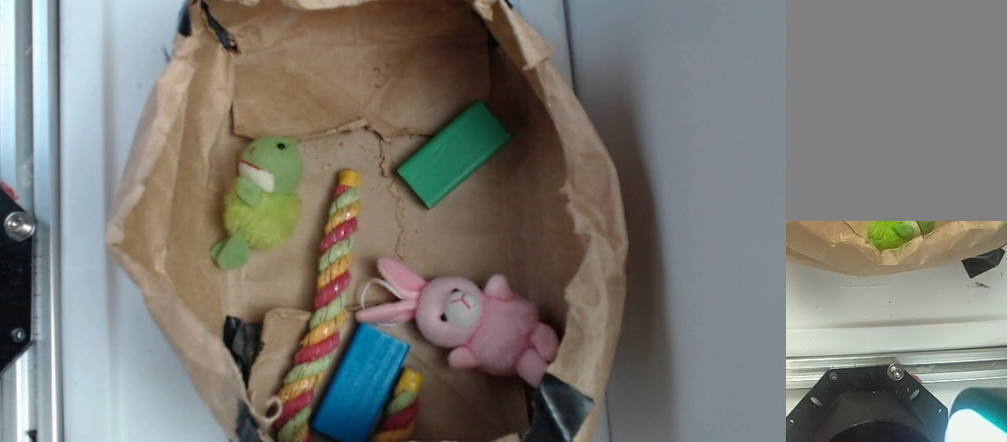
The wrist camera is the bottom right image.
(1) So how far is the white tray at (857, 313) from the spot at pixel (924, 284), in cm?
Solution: The white tray at (857, 313) and the spot at pixel (924, 284) are 7.3 cm apart.
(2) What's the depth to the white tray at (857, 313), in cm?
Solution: The white tray at (857, 313) sits 27.1 cm from the camera.
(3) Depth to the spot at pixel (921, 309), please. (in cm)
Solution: The distance from the camera to the spot at pixel (921, 309) comes out to 28.8 cm.
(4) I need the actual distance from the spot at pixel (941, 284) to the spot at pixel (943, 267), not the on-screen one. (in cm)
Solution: The spot at pixel (941, 284) and the spot at pixel (943, 267) sit about 1.7 cm from each other.
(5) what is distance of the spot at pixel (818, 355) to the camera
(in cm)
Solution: Measured from the camera, the spot at pixel (818, 355) is 26.3 cm away.
